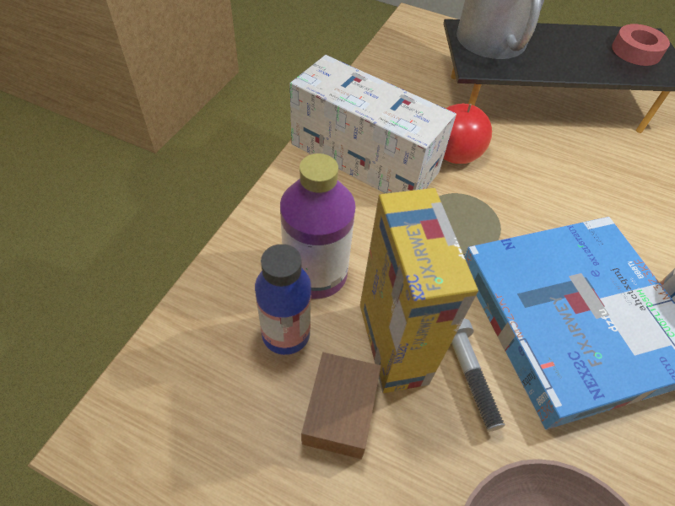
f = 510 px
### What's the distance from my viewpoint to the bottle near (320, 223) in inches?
16.2 in

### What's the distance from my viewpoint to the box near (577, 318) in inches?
18.2 in

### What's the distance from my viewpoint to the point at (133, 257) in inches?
49.4 in

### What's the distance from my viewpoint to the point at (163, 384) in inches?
17.3 in

